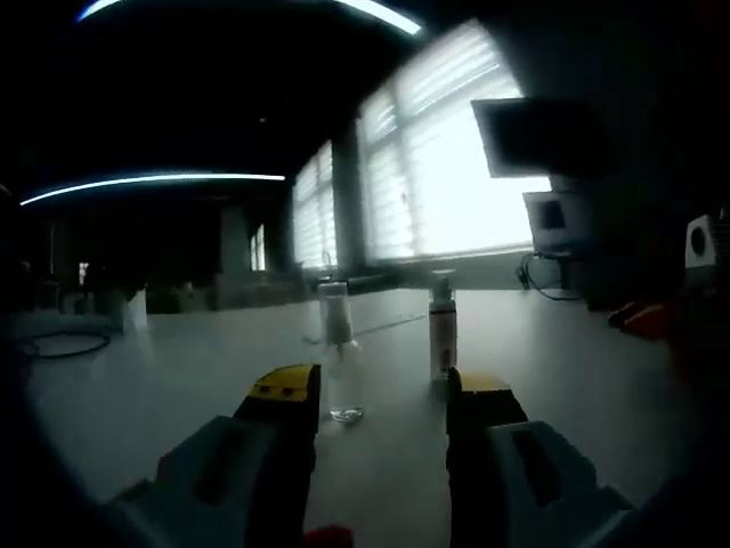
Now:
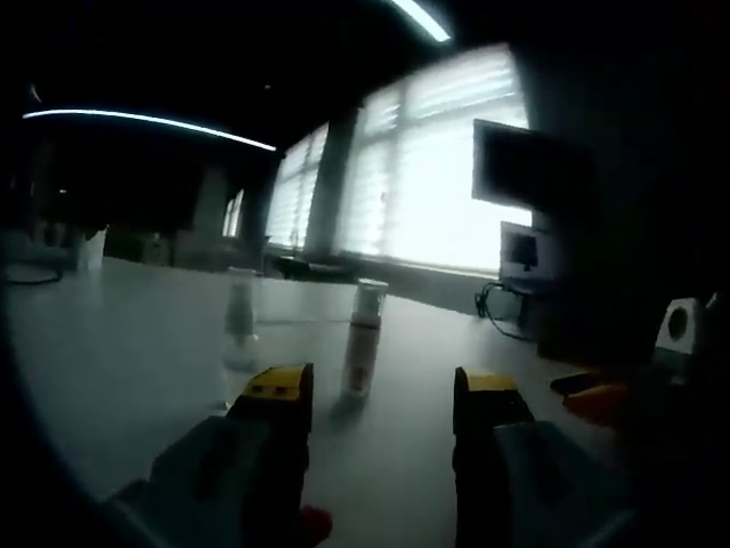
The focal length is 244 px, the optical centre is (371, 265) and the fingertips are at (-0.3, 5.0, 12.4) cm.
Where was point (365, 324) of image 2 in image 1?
[443, 310]
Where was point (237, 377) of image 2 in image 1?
[343, 384]
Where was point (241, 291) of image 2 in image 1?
[336, 304]
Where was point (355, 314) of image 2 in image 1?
[432, 304]
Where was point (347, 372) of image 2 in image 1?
[436, 356]
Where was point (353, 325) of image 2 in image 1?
[432, 314]
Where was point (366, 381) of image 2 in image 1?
[453, 361]
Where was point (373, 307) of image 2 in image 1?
[446, 294]
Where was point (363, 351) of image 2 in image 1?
[446, 333]
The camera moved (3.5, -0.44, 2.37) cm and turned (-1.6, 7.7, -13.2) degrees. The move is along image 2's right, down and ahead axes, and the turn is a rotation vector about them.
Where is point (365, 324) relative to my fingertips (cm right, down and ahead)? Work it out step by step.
Match in image 1: (443, 310)
Lens distortion: too large to triangulate
Estimated depth ≈ 21.4 cm
Right of the camera = (x - centre x) * depth / focal length = (365 - 371) * 21.4 / 244 = -0.5 cm
Down from the camera = (y - centre y) * depth / focal length = (324 - 265) * 21.4 / 244 = 5.2 cm
From the fingertips = (right, down, depth) - fingertips = (-0.5, 5.2, 21.4) - (-0.3, 5.0, 12.4) = (-0.2, 0.2, 9.0) cm
If I closed now, would that point be between the fingertips? no
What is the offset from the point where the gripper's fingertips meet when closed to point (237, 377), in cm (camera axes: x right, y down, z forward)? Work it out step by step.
Match in image 1: (343, 384)
Lens distortion: too large to triangulate
Estimated depth ≈ 15.2 cm
Right of the camera ≈ -10.2 cm
Down from the camera ≈ 8.6 cm
From the fingertips = (right, down, depth) - fingertips = (-10.2, 8.6, 15.2) - (-0.3, 5.0, 12.4) = (-9.9, 3.6, 2.8) cm
If I closed now, would that point be between the fingertips? no
